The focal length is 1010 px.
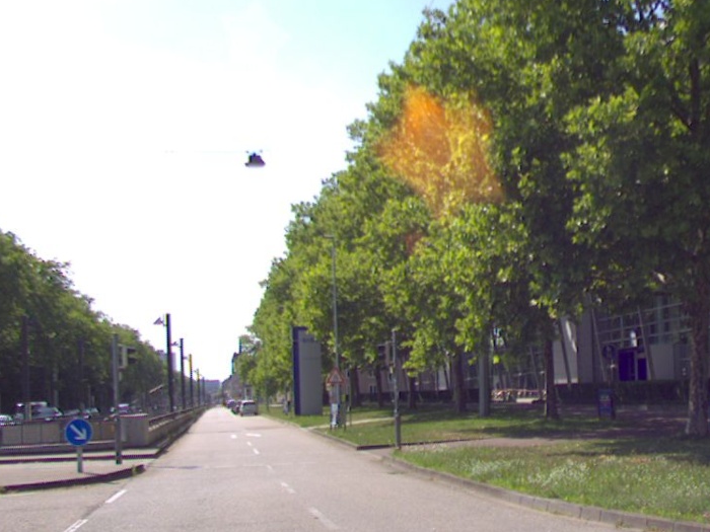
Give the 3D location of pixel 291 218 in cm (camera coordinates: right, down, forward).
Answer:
(-434, -330, 7655)

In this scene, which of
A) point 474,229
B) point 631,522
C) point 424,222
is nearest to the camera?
point 631,522

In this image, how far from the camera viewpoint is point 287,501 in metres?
17.5

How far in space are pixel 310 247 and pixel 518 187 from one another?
5533 cm

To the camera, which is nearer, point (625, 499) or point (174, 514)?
point (625, 499)

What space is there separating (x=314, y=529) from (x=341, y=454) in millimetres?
21615

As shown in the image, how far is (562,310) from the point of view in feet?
80.3

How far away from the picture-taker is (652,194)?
1983 cm

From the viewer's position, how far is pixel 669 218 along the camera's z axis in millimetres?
20883

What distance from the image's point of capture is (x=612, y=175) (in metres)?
19.1

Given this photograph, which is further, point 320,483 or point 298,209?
point 298,209

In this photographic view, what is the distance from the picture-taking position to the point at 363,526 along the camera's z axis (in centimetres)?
1298

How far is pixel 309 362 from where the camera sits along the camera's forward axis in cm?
6994

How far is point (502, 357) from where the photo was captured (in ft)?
80.6

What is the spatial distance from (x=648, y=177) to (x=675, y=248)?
256 centimetres

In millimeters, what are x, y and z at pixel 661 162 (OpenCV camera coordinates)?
(6013, -1998, 19360)

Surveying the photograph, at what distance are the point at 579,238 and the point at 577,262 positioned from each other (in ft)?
3.26

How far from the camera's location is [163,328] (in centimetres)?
6184

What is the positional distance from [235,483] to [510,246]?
804 centimetres

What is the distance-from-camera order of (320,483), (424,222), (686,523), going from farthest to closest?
1. (424,222)
2. (320,483)
3. (686,523)

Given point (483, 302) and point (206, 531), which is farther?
point (483, 302)

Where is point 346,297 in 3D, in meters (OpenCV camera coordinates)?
(-0.26, 1.49, 49.81)

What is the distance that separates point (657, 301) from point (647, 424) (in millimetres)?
13942
